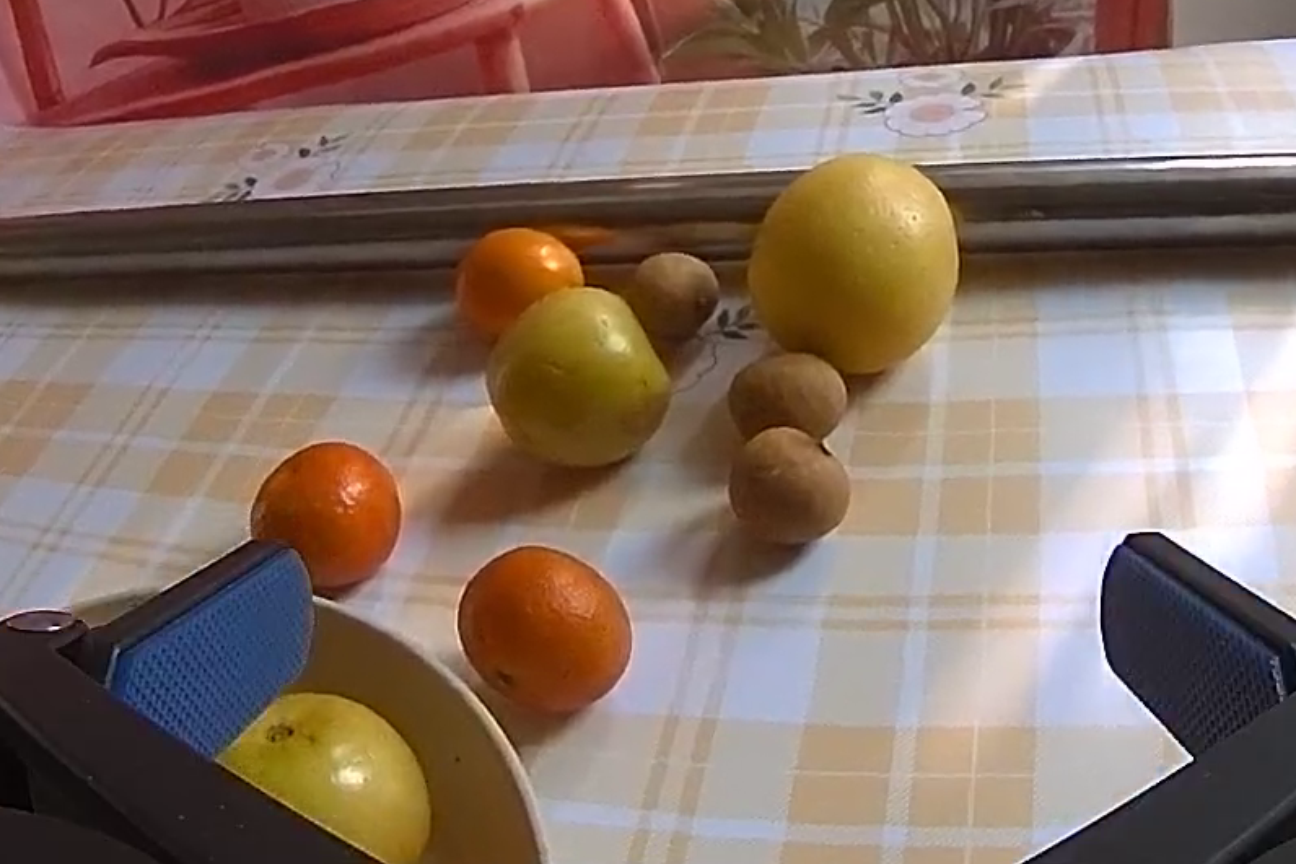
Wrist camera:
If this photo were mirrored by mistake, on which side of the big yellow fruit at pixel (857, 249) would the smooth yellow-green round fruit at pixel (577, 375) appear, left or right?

right

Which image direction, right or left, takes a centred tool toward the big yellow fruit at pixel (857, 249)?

right

